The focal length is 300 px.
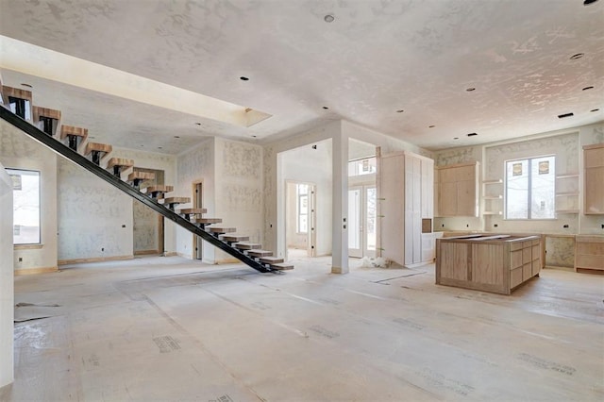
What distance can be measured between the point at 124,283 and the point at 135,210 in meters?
5.95

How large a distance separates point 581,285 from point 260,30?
21.6ft

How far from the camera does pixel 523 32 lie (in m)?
3.30

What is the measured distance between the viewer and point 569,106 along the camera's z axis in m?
5.53

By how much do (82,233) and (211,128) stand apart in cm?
481

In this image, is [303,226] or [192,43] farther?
[303,226]

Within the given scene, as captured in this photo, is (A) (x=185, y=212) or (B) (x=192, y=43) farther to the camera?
(A) (x=185, y=212)

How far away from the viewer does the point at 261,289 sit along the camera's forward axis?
4.84 metres

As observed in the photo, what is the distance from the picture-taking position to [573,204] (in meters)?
6.93

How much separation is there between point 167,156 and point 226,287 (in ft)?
20.7

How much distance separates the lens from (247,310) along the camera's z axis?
370 centimetres

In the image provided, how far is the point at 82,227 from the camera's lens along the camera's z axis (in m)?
8.16

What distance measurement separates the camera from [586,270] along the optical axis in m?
6.41

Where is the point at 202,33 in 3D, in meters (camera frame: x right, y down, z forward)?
(-1.11, -1.87, 3.33)

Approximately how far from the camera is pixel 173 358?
8.02ft

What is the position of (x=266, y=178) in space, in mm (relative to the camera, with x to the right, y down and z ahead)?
(-998, -625, 8406)

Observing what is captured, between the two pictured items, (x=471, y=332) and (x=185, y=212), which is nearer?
(x=471, y=332)

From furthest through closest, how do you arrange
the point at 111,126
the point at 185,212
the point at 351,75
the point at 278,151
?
the point at 278,151 > the point at 111,126 > the point at 185,212 > the point at 351,75

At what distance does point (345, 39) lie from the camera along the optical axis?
3.43m

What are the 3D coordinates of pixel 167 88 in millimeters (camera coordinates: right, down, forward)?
(-2562, -2148, 5680)

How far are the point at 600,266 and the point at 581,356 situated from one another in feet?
17.4

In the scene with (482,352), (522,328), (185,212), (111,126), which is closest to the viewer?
(482,352)

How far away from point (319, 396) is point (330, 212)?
7881mm
